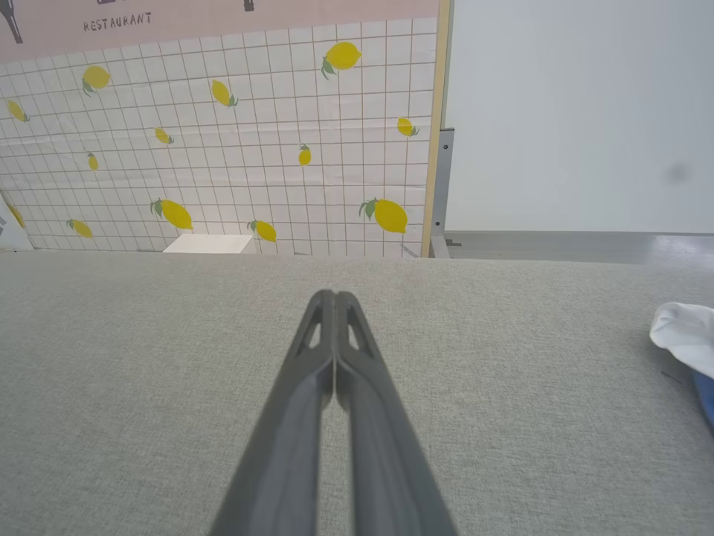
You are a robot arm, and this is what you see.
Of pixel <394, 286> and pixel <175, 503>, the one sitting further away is pixel <394, 286>.
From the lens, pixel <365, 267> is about 16.5 inches away.
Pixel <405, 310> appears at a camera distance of 13.6 inches.
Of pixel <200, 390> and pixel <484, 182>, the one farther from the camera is pixel <484, 182>.
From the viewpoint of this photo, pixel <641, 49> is 33.9 inches away.
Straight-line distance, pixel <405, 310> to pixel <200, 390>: 7.4 inches.
